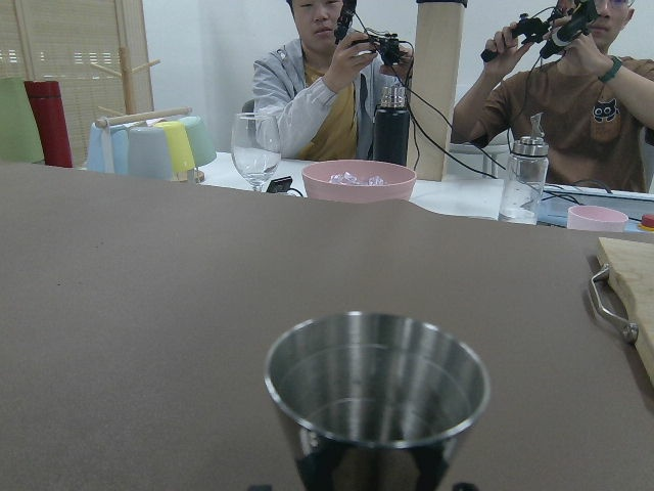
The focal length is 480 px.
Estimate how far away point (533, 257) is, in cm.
46.0
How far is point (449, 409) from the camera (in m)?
0.111
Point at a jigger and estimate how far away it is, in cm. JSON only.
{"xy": [378, 393], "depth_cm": 12.4}
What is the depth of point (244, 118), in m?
0.705
